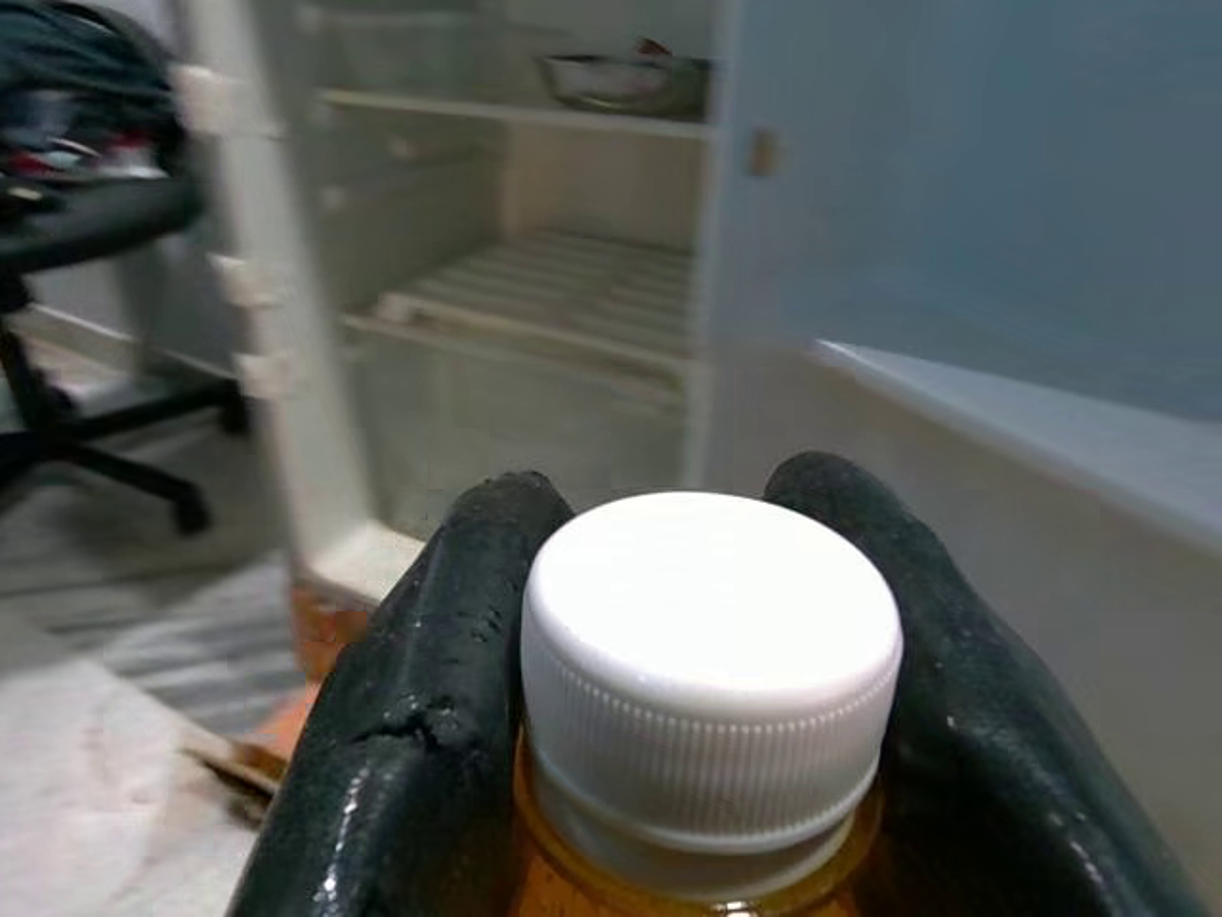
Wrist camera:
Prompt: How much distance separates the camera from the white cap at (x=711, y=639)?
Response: 5.6 centimetres.

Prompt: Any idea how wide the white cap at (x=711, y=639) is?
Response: 2.8 centimetres.

